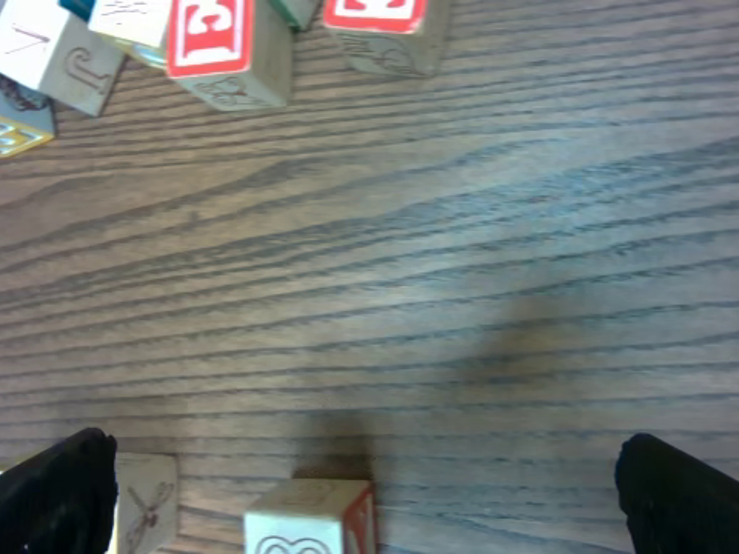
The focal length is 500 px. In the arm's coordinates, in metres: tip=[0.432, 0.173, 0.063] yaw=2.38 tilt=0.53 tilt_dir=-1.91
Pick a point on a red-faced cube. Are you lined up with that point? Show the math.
Red-faced cube: pixel (228, 60)
Where the gripper would land: (430, 393)
Gap right in the picture ≈ -0.059 m
Gap up in the picture ≈ 0.104 m
Picture right, in the arm's axes = (cos(yaw), sin(yaw)) = (cos(2.38), sin(2.38)) = (-0.724, 0.690)
Picture up, in the arm's axes = (-sin(yaw), cos(yaw)) = (-0.690, -0.724)
Move = gap right × picture right + gap up × picture up = -0.059 × (-0.724, 0.690) + 0.104 × (-0.690, -0.724) = (-0.029, -0.116) m
New position = tip + move = (0.432, 0.173) + (-0.029, -0.116) = (0.403, 0.057) m
Length of the move = √((-0.029)² + (-0.116)²) = 0.120 m
Lined up (within 0.02 m)? 0.120 ≥ 0.02, so no
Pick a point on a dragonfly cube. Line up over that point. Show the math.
Dragonfly cube: pixel (311, 517)
Where the gripper would land: (430, 393)
Gap right in the picture ≈ -0.029 m
Gap up in the picture ≈ -0.030 m
Picture right, in the arm's axes = (cos(yaw), sin(yaw)) = (cos(2.38), sin(2.38)) = (-0.724, 0.690)
Picture up, in the arm's axes = (-sin(yaw), cos(yaw)) = (-0.690, -0.724)
Move = gap right × picture right + gap up × picture up = -0.029 × (-0.724, 0.690) + (-0.030) × (-0.690, -0.724) = (0.042, 0.002) m
New position = tip + move = (0.432, 0.173) + (0.042, 0.002) = (0.474, 0.175) m
Length of the move = √(0.042² + 0.002²) = 0.042 m
Lined up before the move (within 0.02 m)? 0.042 ≥ 0.02, so no
